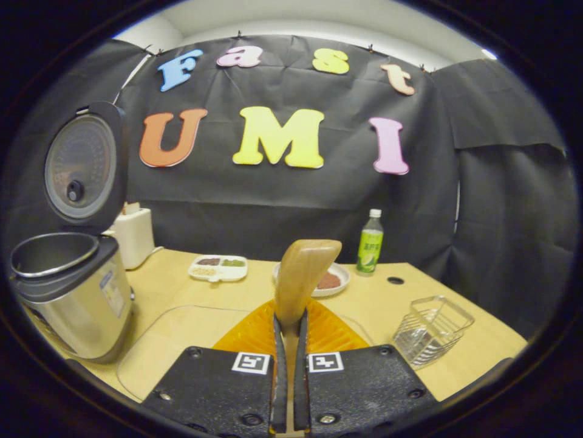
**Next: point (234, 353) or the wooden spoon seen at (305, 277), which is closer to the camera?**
Point (234, 353).

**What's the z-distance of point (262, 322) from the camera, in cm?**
About 9.9 centimeters from the camera.

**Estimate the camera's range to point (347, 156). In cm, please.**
The depth is 75.3 centimeters.

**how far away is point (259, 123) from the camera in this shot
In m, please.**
That's 0.710 meters.

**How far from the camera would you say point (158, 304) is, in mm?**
Its depth is about 291 millimeters.

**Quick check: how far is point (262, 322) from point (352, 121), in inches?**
It comes to 35.3 inches.

